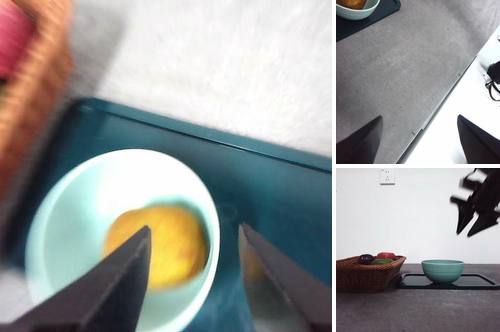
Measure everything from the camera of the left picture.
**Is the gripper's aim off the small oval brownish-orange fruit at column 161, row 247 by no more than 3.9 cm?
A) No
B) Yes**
A

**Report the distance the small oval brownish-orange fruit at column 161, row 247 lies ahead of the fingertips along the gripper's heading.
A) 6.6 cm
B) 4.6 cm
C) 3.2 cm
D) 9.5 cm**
A

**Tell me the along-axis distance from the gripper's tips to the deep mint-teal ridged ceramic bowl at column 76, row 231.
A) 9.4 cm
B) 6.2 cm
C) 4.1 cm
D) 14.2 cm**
A

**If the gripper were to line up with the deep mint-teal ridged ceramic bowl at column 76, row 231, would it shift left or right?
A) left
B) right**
A

